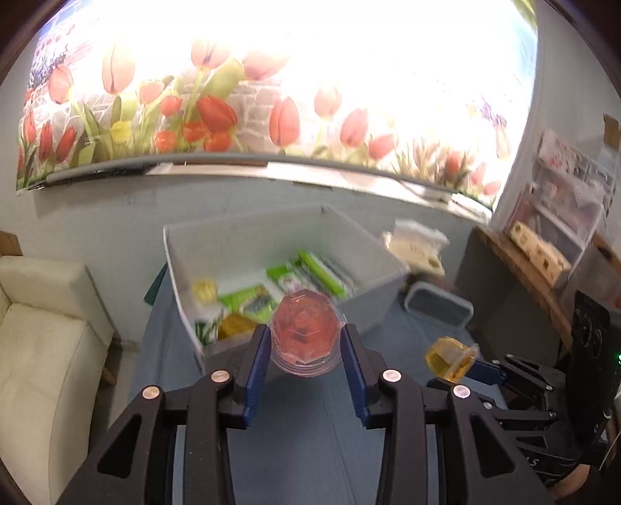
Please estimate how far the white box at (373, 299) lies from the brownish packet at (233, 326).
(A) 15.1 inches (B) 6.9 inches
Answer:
B
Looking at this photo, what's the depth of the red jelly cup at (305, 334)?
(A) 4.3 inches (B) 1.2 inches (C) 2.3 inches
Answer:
A
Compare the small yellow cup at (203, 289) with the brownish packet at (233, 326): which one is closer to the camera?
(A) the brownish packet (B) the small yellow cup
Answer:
A
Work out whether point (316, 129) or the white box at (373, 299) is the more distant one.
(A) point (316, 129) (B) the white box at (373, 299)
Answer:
A
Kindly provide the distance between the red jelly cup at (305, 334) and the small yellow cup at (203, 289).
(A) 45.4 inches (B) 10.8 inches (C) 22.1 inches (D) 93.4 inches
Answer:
B
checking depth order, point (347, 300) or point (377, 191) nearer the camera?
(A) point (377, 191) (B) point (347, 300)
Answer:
B
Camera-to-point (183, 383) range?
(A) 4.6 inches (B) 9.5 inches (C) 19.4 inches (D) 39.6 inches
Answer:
B
